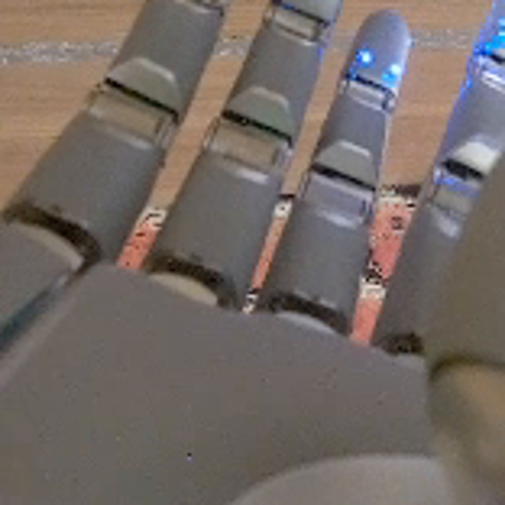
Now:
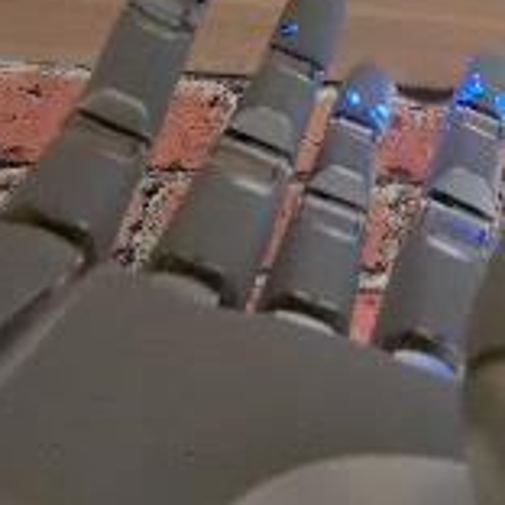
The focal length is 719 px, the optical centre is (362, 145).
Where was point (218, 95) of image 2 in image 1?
hidden
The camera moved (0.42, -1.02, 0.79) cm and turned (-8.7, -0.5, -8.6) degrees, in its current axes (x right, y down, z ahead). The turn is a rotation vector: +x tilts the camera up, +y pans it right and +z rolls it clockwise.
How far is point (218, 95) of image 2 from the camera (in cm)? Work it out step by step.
Same point in image 1: hidden, so can't triangulate
Depth by eye ~ 53.8 cm
